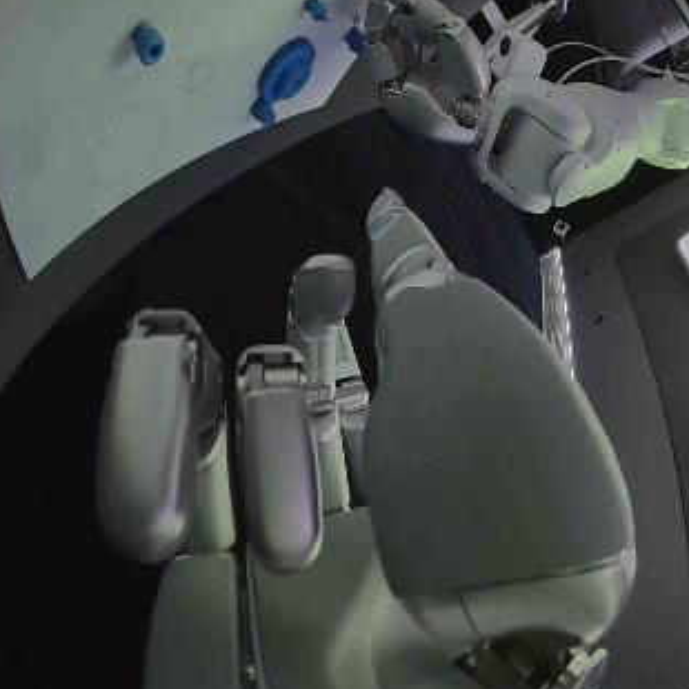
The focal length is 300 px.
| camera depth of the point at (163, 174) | 0.228 m |
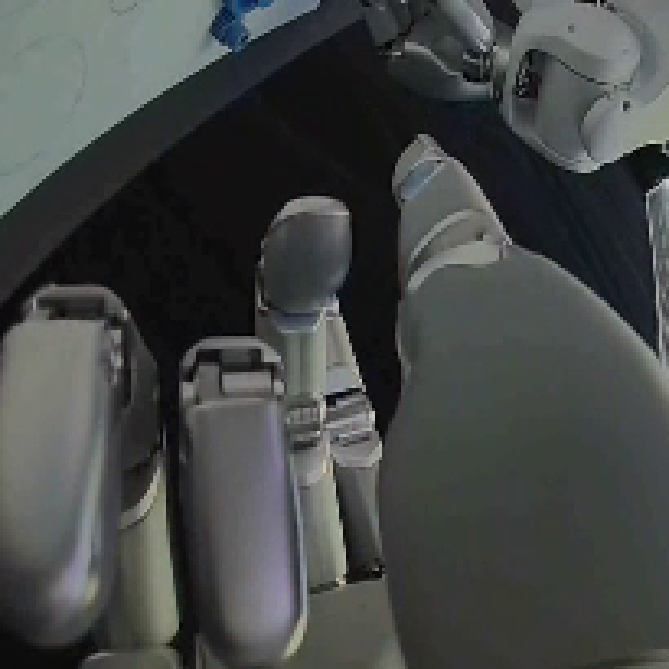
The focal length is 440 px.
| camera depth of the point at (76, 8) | 0.153 m |
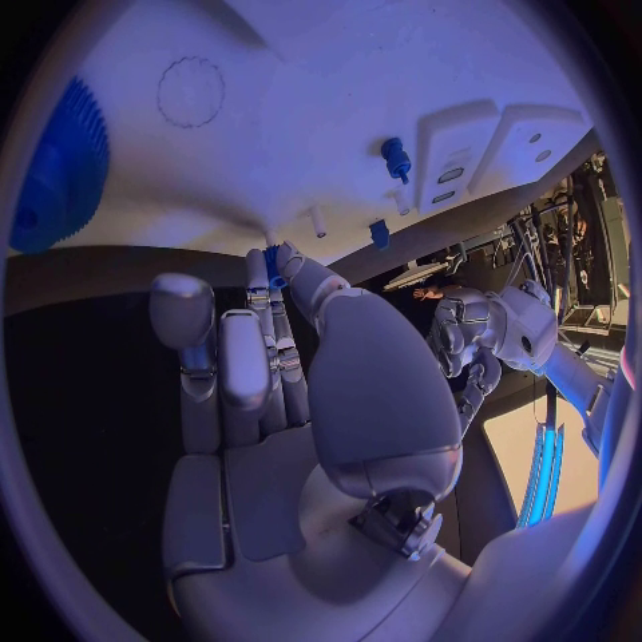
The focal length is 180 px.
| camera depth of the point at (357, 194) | 0.126 m |
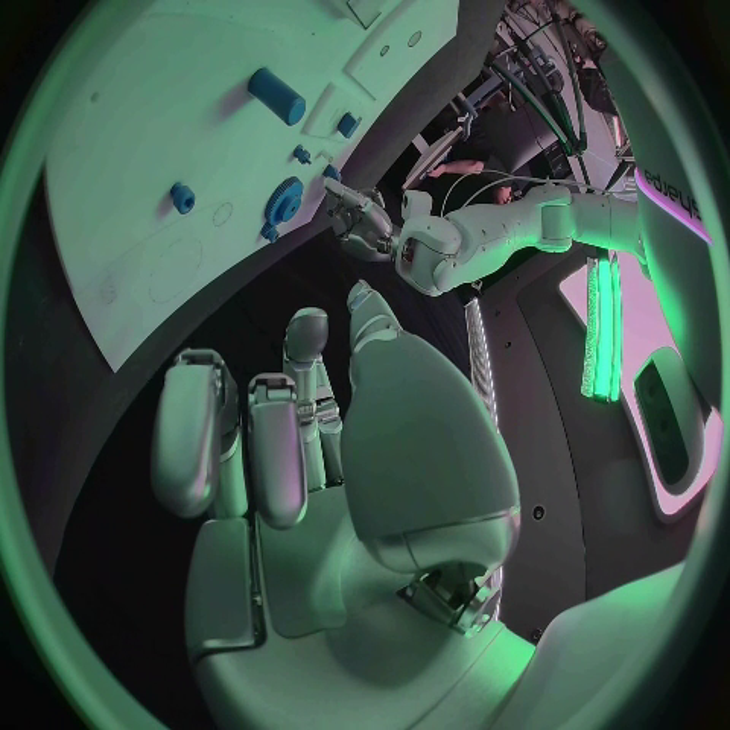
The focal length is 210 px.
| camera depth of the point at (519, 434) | 1.220 m |
